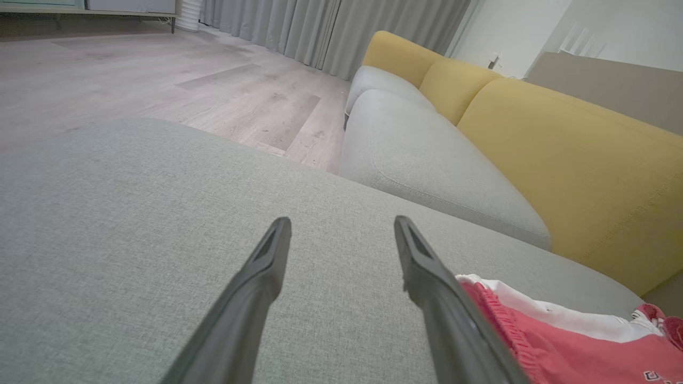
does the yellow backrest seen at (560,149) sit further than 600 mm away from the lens Yes.
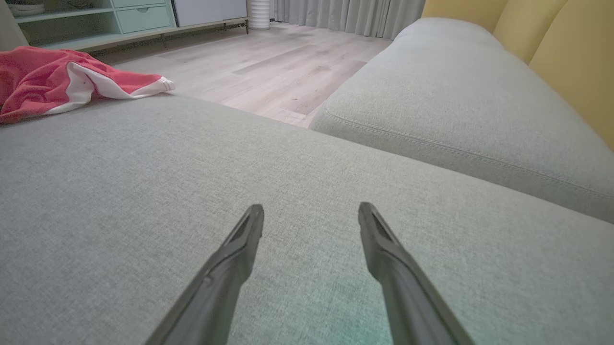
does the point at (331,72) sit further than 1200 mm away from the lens Yes.
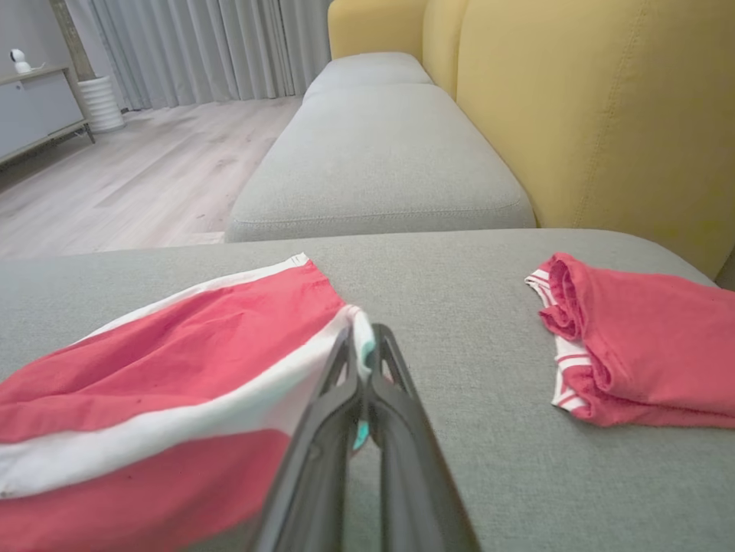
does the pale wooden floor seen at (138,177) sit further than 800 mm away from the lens Yes.
